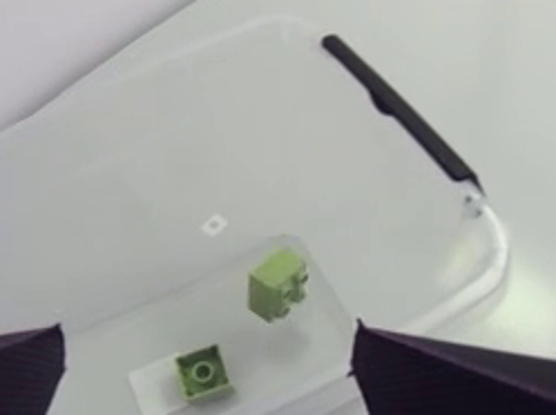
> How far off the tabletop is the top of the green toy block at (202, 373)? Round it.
2 centimeters
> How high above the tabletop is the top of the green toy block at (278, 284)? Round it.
6 centimeters
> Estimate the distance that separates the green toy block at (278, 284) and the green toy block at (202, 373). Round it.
8 centimeters
